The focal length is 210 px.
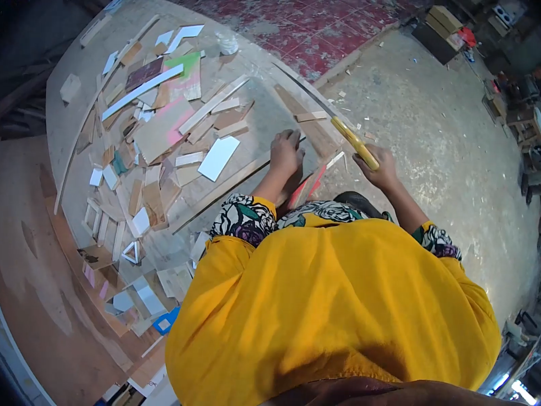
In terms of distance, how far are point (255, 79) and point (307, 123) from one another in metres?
0.228

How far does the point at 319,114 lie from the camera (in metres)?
0.558

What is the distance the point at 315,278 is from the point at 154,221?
555 millimetres

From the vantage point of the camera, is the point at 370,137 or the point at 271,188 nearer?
the point at 271,188

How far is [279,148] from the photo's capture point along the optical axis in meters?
0.504

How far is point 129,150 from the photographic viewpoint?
23.02 inches

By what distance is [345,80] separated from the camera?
3.981 ft

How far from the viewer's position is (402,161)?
1222mm

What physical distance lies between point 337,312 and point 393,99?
5.218 ft

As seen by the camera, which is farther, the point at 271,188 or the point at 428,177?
the point at 428,177

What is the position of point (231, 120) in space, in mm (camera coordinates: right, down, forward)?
(-118, -247, 584)

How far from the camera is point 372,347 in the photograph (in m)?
0.132

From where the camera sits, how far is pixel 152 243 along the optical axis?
595 mm

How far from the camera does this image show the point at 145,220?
1.918 ft

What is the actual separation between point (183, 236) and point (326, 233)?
1.527 feet

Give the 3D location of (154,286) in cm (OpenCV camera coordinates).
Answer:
(-37.1, 25.7, 54.4)

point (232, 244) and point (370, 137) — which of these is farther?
point (370, 137)

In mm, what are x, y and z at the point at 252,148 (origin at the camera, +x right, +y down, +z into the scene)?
(-51, -154, 578)

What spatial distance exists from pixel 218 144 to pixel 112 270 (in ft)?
2.068

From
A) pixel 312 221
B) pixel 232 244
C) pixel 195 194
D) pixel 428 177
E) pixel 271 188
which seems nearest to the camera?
pixel 232 244

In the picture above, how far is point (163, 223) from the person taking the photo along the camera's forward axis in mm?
585

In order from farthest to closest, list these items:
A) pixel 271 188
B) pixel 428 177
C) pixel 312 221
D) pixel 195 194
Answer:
pixel 428 177, pixel 195 194, pixel 271 188, pixel 312 221

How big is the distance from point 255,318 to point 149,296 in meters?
0.627
